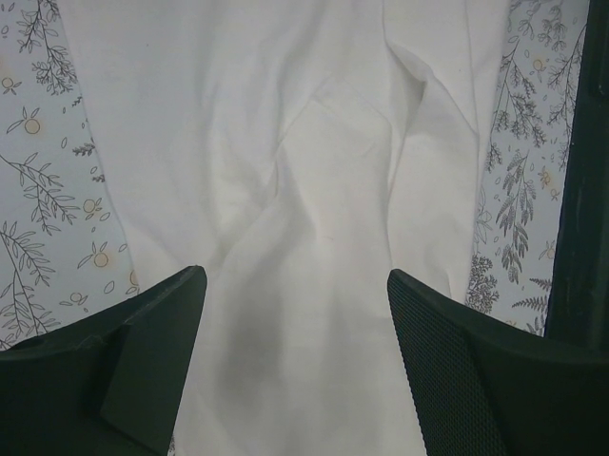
Does the ray from the fingers go within 5 cm of the white cloth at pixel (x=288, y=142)? Return a boolean. -> true
how far is the white cloth in front of gripper along the direction its pointing
(in cm) -> 13 cm
